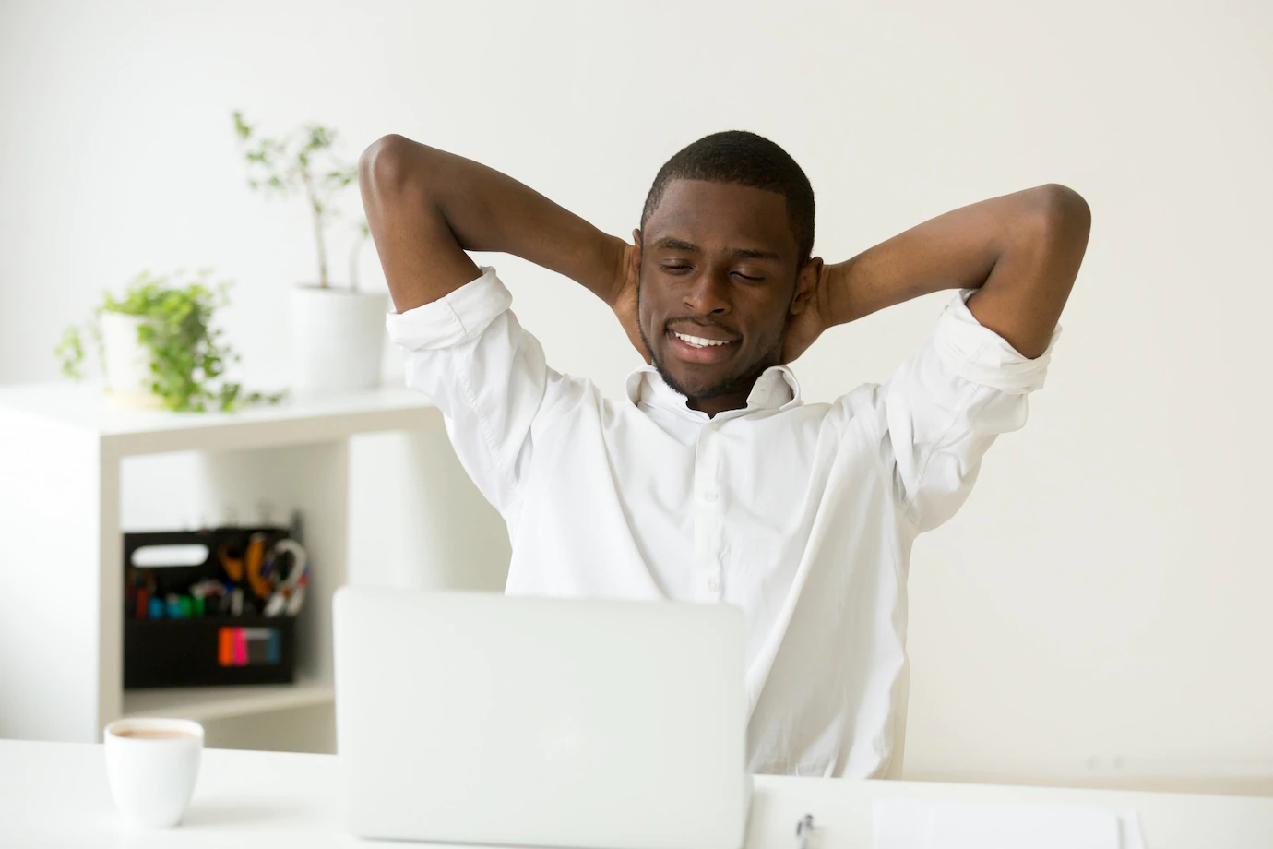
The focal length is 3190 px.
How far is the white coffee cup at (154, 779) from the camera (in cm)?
333.5
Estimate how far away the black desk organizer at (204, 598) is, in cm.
477.9
